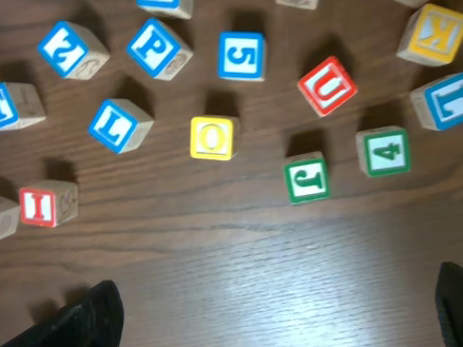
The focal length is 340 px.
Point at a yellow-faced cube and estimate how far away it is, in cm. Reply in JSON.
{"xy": [213, 129], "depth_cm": 24.7}
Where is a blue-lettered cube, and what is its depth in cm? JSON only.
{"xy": [73, 51], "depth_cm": 24.5}
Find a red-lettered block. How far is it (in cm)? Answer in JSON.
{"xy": [328, 88], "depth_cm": 23.4}
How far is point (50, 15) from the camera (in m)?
0.271
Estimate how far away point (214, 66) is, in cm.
26.7
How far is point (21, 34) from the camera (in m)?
0.276
